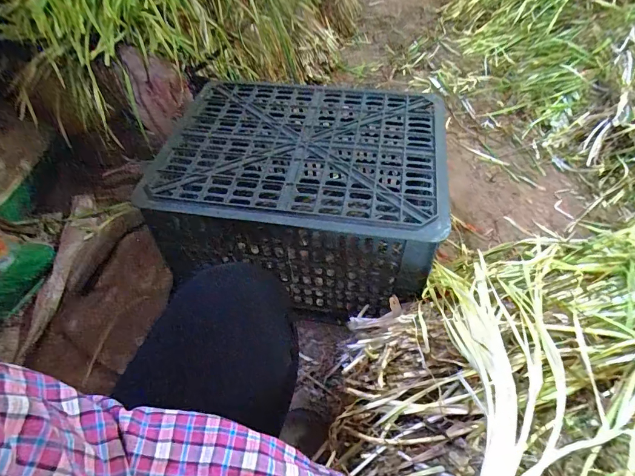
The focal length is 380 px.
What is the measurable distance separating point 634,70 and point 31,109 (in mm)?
1478

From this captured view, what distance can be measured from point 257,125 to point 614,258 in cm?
66.1

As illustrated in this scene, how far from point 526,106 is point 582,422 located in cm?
97.4

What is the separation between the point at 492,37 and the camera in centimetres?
142.8

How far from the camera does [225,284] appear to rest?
30.35 inches

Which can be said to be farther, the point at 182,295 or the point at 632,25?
the point at 632,25

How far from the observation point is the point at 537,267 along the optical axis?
2.098 feet

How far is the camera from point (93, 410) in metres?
0.29

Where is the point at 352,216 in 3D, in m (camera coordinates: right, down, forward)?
(0.052, -0.031, 0.554)

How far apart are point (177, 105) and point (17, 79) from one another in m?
0.30

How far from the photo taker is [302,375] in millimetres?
697

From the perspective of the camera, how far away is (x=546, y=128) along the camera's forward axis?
111.7 centimetres

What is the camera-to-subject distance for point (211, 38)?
758 mm

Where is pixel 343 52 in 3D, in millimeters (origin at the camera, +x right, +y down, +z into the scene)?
(95, -687, 1404)

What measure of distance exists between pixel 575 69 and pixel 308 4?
31.89 inches

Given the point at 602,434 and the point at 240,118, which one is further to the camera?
the point at 240,118

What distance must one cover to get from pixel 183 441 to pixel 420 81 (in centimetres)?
131.0

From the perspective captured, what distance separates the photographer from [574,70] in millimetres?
1107

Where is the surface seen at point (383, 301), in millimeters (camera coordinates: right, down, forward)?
(120, 114, 684)

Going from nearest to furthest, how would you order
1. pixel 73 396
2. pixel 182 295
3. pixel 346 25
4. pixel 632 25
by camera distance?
pixel 73 396
pixel 182 295
pixel 632 25
pixel 346 25

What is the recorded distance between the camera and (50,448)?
21.9 centimetres

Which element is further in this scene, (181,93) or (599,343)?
(181,93)

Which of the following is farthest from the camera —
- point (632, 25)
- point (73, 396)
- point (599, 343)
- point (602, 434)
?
point (632, 25)
